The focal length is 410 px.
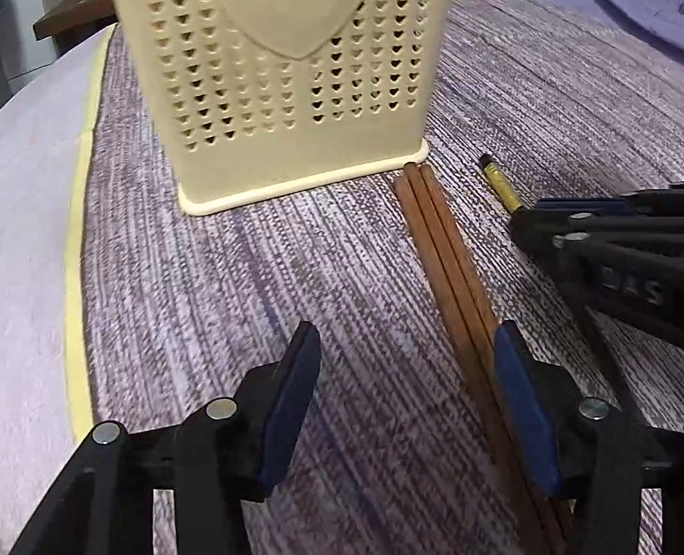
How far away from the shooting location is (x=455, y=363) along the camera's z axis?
0.14 m

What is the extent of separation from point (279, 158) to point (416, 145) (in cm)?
7.1

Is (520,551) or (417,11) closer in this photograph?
(520,551)

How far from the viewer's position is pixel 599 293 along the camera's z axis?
0.295 feet

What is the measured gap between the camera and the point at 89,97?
268 mm

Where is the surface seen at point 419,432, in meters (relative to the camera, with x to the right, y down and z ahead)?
(0.024, 0.053, 0.131)

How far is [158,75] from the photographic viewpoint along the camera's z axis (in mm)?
131

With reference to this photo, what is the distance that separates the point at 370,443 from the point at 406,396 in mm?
21

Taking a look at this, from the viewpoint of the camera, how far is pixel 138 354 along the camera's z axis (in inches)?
5.96

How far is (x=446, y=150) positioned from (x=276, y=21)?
0.400ft

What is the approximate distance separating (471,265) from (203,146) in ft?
0.41

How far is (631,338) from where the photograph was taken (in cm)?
14.1

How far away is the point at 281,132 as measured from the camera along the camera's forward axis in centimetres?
17.1

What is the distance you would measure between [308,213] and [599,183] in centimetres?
15.9

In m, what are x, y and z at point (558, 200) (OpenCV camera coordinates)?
(0.093, -0.032, 0.158)

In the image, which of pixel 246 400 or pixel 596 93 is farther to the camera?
pixel 596 93

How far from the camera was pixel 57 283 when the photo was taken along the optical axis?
0.562 ft

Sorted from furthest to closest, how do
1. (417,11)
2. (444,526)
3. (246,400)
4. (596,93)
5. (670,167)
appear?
(596,93) > (670,167) > (417,11) > (444,526) > (246,400)

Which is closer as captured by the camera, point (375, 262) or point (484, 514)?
point (484, 514)

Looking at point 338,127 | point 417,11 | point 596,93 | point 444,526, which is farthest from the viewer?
point 596,93

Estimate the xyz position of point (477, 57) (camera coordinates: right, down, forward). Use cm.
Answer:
(10.5, -17.6, 28.2)

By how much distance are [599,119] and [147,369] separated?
30.5cm

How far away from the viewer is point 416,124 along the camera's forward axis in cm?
19.0
